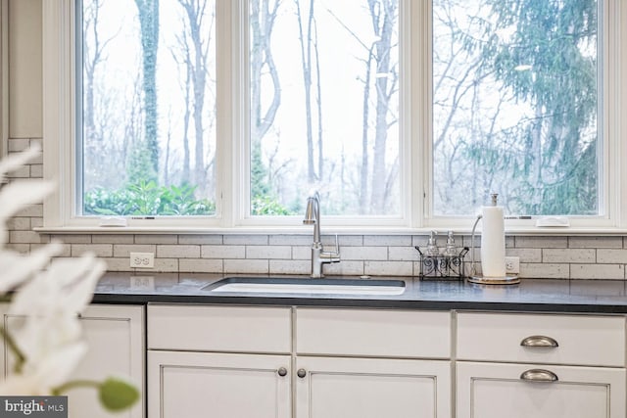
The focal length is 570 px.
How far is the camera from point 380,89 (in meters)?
2.77

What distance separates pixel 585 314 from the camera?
1945 millimetres

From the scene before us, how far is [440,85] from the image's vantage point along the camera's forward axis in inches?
107

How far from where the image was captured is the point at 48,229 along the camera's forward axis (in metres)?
2.86

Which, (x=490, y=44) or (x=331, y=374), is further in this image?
(x=490, y=44)

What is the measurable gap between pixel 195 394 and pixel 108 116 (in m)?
1.55

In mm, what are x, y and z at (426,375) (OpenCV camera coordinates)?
(397, 584, 2012)

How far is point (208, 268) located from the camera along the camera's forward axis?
2.78m

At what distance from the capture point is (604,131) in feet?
8.52

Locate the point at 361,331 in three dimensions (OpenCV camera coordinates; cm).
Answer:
(17, 44, 205)

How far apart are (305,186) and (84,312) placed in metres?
1.15

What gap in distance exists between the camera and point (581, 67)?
103 inches

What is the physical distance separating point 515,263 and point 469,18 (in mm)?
1166

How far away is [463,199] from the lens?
2.70 m

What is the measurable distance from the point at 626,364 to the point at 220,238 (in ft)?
5.77

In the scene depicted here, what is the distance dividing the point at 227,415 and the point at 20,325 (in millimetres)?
1884

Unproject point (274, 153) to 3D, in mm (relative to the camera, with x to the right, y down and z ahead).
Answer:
(-191, -276, 2832)

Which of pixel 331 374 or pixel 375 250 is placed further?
pixel 375 250

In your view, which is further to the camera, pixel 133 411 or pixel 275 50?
pixel 275 50

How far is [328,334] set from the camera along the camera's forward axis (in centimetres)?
207

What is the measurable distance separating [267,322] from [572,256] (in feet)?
4.62
